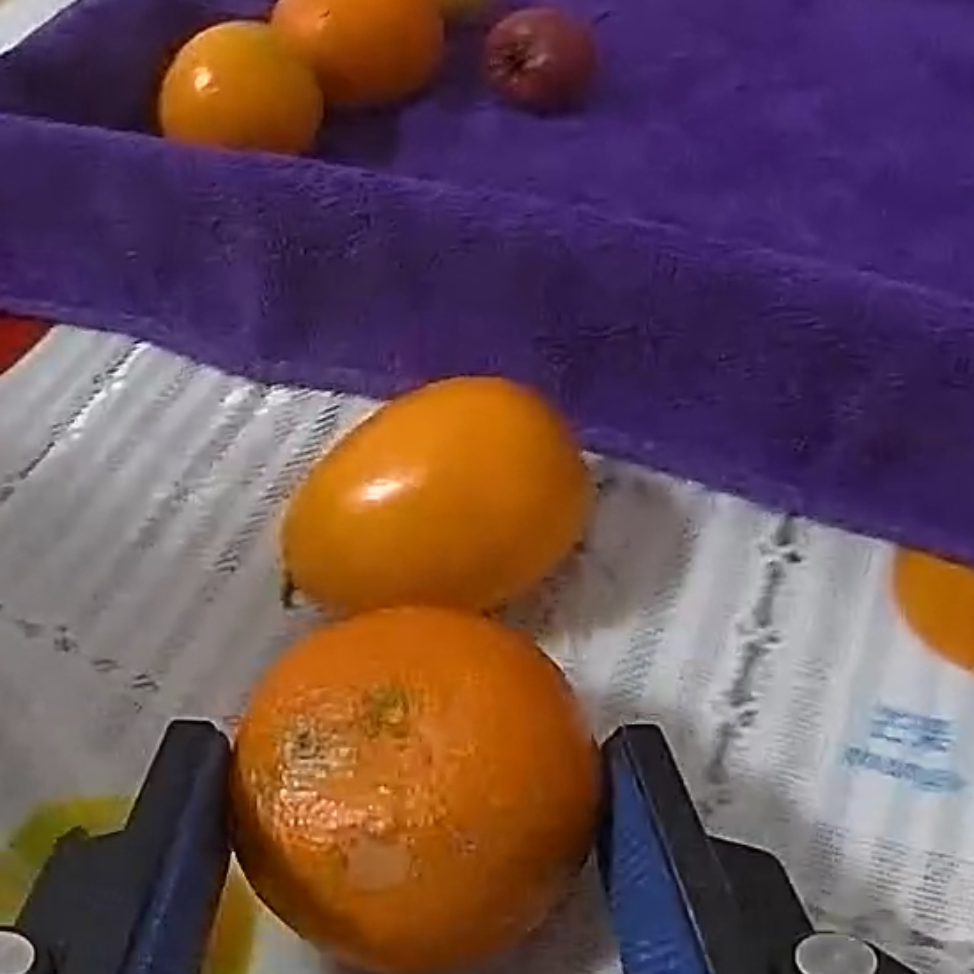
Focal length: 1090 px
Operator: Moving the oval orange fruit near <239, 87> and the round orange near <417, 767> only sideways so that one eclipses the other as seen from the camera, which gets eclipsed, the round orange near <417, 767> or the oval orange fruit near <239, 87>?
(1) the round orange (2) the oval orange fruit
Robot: (2) the oval orange fruit
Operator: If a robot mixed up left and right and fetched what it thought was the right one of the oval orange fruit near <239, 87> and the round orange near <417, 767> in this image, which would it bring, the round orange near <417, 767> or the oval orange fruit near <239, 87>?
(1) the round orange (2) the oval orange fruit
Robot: (2) the oval orange fruit
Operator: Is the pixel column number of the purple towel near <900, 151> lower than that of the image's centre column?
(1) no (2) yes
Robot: (1) no
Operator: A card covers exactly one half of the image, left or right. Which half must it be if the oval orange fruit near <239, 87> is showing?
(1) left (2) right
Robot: (2) right
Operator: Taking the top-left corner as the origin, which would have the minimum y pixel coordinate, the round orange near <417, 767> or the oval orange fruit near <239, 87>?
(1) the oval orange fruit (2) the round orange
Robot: (1) the oval orange fruit
